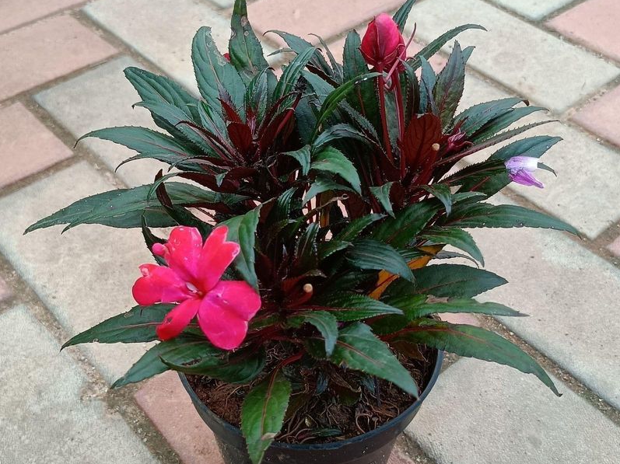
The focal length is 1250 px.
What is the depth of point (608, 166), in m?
1.028
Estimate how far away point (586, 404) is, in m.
0.853
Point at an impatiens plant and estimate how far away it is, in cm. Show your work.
Pixel: (313, 225)
Edges: (118, 381), (516, 98)
Size in the image = sqrt((516 - 118)**2 + (381 - 98)**2) = 488 px
Real size ~ 25.6 cm
Depth = focal length * real size / size in the image = 1250 * 25.6 / 488 = 65.6 cm
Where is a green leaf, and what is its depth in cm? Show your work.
Pixel: (109, 211)
Edges: (25, 231), (160, 205)
Size in the image = sqrt((160 - 25)**2 + (231 - 205)**2) = 137 px
Real size ~ 7.4 cm
Depth = focal length * real size / size in the image = 1250 * 7.4 / 137 = 67.5 cm
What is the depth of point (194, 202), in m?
0.667
